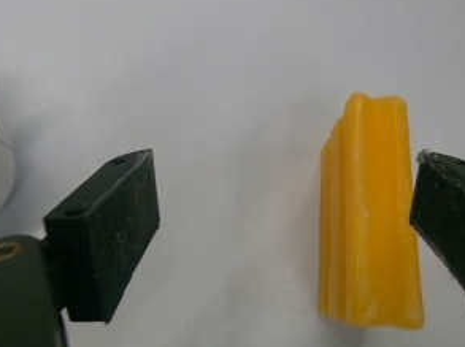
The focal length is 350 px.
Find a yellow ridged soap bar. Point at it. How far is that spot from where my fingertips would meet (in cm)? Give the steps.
Where the fingertips would meet: pixel (278, 164), depth ≈ 10.8 cm
Yellow ridged soap bar: pixel (368, 271), depth ≈ 14.0 cm
Ahead = object depth − fingertip depth = 14.0 − 10.8 = 3.2 cm
Right of the fingertips ≈ 3.8 cm
Down from the fingertips ≈ 4.2 cm
Total distance = √(ahead² + right² + down²) = √(3.2² + 3.8² + 4.2²) = 6.5 cm
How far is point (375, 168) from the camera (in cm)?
15.6
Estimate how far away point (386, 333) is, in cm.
19.6
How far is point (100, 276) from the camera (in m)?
0.074
